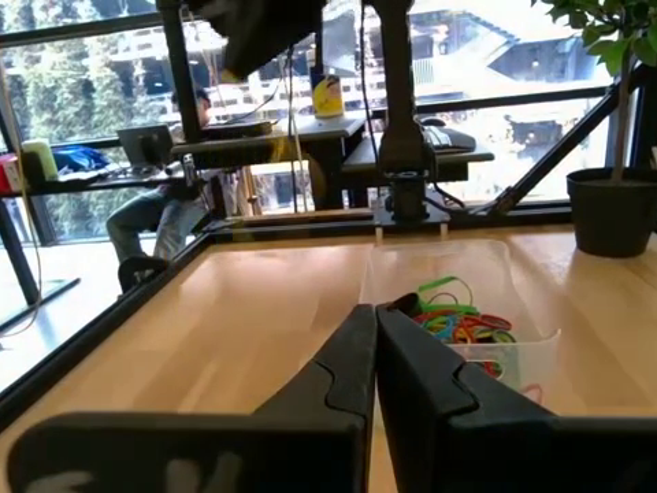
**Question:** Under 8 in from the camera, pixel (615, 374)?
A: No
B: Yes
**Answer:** A

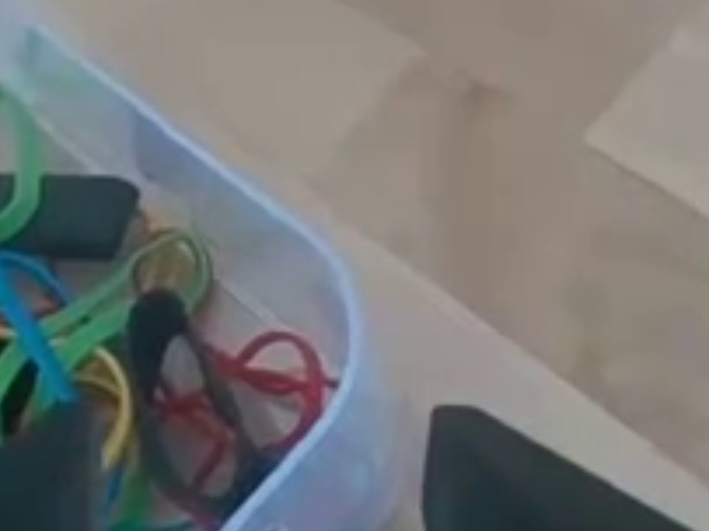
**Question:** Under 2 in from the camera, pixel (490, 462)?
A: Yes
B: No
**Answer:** B

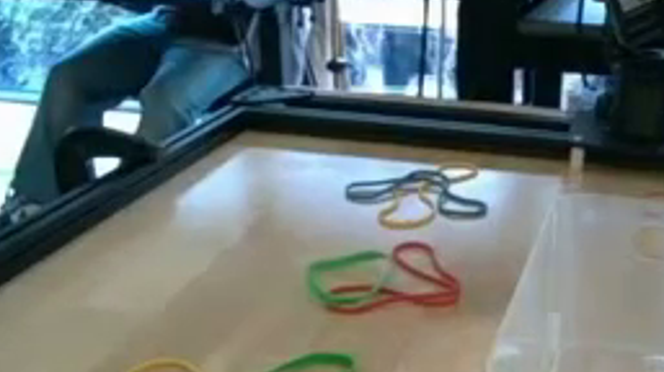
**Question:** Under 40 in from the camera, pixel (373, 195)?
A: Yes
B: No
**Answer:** A

